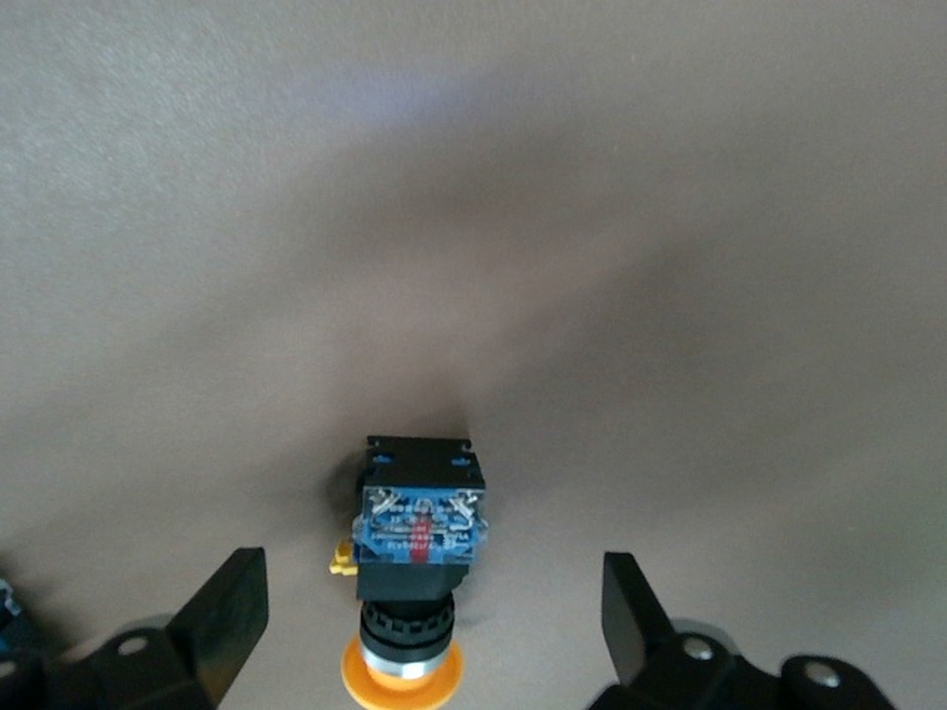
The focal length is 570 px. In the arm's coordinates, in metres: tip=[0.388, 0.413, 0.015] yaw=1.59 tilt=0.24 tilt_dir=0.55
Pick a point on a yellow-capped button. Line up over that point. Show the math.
Yellow-capped button: at (419, 555)
Spot straight below the gripper: (439, 565)
Gap right in the image ≈ -0.006 m
Gap up in the image ≈ 0.011 m
Image right, in the arm's axes = (cos(yaw), sin(yaw)) = (cos(1.59), sin(1.59)) = (-0.019, 1.000)
Image up, in the arm's axes = (-sin(yaw), cos(yaw)) = (-1.000, -0.019)
Move = gap right * image right + gap up * image up = -0.006 * (-0.019, 1.000) + 0.011 * (-1.000, -0.019) = (-0.011, -0.006) m
Goal = tip + move = (0.388, 0.413) + (-0.011, -0.006) = (0.377, 0.407) m
Length of the move = sqrt((-0.011)^2 + (-0.006)^2) = 0.013 m
Already lined up (within 0.02 m)? 0.013 < 0.02, so yes
